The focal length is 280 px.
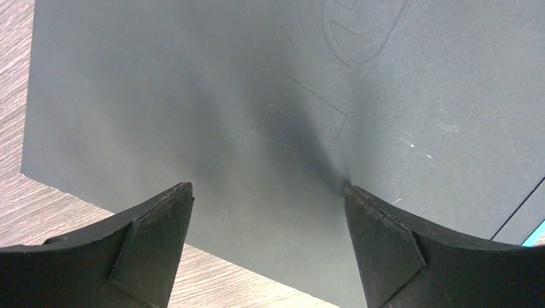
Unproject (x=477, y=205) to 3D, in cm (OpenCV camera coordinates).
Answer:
(11.1, 2.7, 14.9)

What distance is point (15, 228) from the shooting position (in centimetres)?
24.5

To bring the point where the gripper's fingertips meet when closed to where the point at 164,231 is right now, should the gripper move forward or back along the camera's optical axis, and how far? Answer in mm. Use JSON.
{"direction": "back", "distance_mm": 39}

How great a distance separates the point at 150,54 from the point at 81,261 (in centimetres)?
11.9

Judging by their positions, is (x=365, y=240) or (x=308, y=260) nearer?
(x=365, y=240)

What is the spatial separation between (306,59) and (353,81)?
0.03m

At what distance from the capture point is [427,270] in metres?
0.07

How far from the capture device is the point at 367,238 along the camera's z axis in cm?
11.5

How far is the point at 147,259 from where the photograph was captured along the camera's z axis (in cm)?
9.6

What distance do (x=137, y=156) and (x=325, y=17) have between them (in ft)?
0.44

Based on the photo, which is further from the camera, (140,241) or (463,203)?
(463,203)

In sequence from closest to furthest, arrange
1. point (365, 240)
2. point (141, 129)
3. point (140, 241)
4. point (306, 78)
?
point (140, 241), point (365, 240), point (306, 78), point (141, 129)

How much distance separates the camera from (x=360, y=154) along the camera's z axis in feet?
0.49

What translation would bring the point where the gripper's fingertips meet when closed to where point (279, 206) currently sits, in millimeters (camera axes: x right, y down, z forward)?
(7, 12, 17)

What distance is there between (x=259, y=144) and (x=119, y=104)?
0.09 metres

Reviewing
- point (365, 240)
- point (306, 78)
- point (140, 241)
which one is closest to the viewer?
point (140, 241)

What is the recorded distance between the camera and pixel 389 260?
0.308 ft

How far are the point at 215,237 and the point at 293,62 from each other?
119 mm

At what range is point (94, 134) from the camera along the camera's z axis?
0.560 feet

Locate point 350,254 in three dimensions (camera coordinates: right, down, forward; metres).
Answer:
(0.048, 0.061, 0.170)

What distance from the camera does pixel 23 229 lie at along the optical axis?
0.24 m

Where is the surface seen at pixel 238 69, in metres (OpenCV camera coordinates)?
(-0.018, -0.045, 0.145)

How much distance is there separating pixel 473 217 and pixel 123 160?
0.680ft

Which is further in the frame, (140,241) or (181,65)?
(181,65)

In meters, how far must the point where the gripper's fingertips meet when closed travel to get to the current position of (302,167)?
0.02

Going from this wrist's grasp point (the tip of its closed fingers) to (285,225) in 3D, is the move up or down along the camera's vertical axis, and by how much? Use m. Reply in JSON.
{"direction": "down", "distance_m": 0.025}

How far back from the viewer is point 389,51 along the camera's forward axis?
5.17 inches
